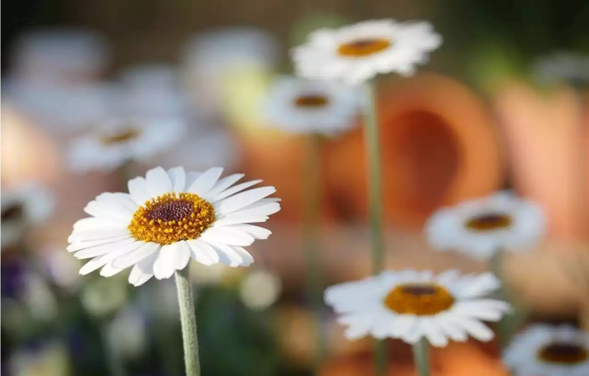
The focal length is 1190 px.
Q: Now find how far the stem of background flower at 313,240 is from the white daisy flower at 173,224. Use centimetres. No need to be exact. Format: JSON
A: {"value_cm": 22}
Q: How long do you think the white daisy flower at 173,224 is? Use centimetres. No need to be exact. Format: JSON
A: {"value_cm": 5}
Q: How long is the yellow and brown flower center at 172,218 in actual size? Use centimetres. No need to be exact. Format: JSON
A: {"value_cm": 2}
